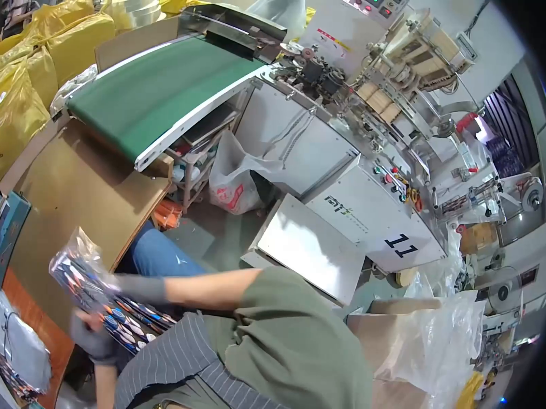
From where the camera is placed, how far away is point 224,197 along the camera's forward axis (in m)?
0.861

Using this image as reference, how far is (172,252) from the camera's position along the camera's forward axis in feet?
1.570

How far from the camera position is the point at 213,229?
1.073 metres

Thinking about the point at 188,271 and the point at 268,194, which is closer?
the point at 188,271

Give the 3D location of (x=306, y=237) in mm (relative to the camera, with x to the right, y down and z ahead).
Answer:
(163, 158, 991)

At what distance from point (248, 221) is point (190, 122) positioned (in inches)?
30.95

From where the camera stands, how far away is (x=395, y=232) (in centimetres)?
96.3

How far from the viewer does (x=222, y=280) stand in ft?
1.033

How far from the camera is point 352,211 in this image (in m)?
0.934

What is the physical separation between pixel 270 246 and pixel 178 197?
50.7 centimetres

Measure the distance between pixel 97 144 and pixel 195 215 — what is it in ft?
2.268

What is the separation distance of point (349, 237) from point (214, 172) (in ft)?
2.633

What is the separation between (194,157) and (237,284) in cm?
45.7

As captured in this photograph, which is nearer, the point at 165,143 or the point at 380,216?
the point at 165,143

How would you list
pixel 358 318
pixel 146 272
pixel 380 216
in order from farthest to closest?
1. pixel 358 318
2. pixel 380 216
3. pixel 146 272

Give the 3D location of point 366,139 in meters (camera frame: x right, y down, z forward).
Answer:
(0.434, -0.292, 0.853)

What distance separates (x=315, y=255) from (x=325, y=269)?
3.48 inches

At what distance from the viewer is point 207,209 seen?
3.650 feet

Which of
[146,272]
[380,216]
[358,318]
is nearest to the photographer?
[146,272]

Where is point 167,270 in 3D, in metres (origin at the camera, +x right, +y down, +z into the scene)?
(-0.254, 0.164, 0.443)

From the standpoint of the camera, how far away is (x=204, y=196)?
1.129m

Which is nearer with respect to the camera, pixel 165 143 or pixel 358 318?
pixel 165 143

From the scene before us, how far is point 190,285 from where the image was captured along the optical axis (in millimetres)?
305
